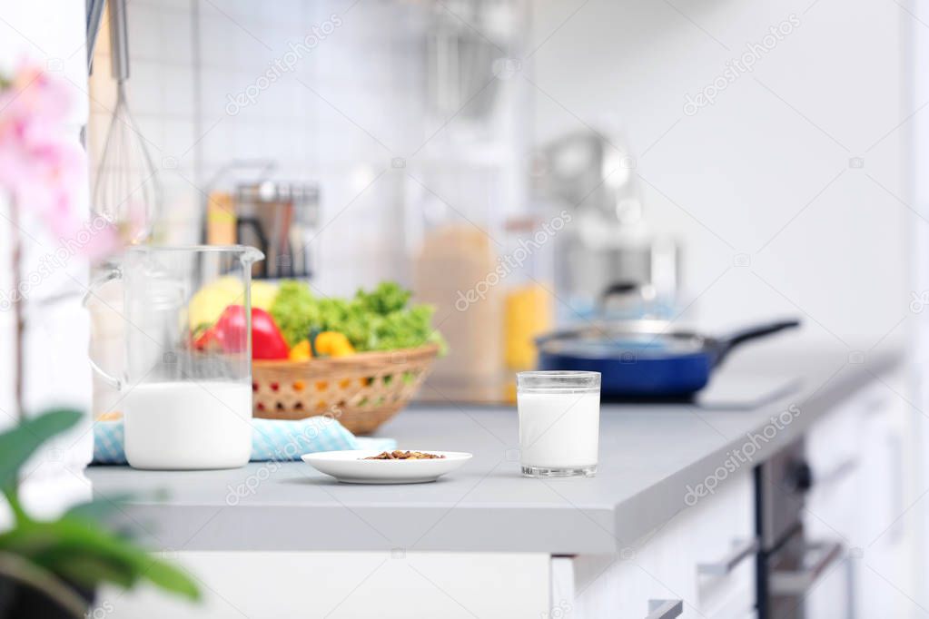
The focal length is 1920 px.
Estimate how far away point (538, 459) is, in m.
1.74
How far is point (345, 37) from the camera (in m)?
3.11
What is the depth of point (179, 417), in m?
1.77
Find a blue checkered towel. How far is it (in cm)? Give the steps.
Pixel: (261, 439)
Edge pixels: (93, 442), (392, 439)
Size in the image = sqrt((392 - 93)^2 + (442 - 439)^2) = 299 px
Actual size ≈ 28.9 cm
Depth = focal length * actual size / size in the image = 1920 * 28.9 / 299 = 185.6 cm
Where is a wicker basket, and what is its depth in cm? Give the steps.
Pixel: (340, 387)
Edge pixels: (252, 398), (425, 378)
Size in the image = sqrt((425 - 252)^2 + (398 - 378)^2) = 174 px
Actual size ≈ 18.8 cm
Depth = focal length * actual size / size in the image = 1920 * 18.8 / 174 = 207.4 cm
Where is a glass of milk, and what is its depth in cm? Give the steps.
Pixel: (558, 422)
Edge pixels: (558, 371), (559, 476)
Size in the image = sqrt((559 - 558)^2 + (476 - 371)^2) = 105 px
Actual size ≈ 9.5 cm
Depth = focal length * actual size / size in the image = 1920 * 9.5 / 105 = 173.7 cm
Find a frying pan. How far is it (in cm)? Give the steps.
Pixel: (646, 356)
Edge pixels: (539, 359), (798, 324)
Size in the image = sqrt((798 - 539)^2 + (359 - 324)^2) = 261 px
Actual size ≈ 35.1 cm
Depth = focal length * actual size / size in the image = 1920 * 35.1 / 261 = 258.2 cm
